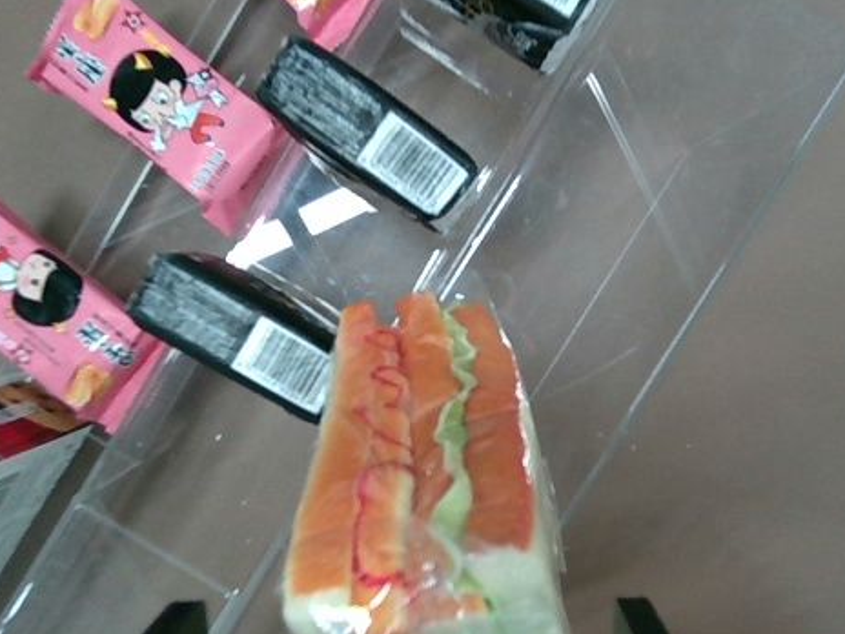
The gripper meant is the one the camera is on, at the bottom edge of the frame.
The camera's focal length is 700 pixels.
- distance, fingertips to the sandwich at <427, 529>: 3.4 centimeters.
